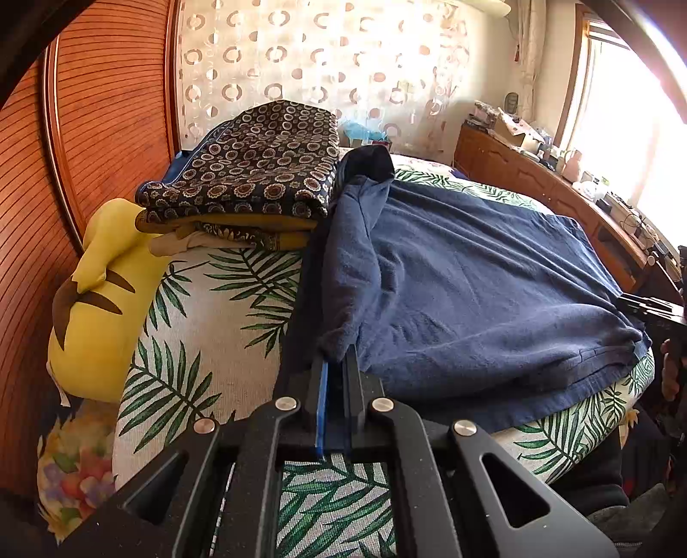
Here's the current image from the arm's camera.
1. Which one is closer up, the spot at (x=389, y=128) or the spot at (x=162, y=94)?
spot at (x=162, y=94)
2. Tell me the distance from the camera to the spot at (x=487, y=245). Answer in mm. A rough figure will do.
234
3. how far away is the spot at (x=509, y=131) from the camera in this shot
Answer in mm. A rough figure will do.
1252
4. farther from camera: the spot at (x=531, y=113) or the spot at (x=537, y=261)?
spot at (x=531, y=113)
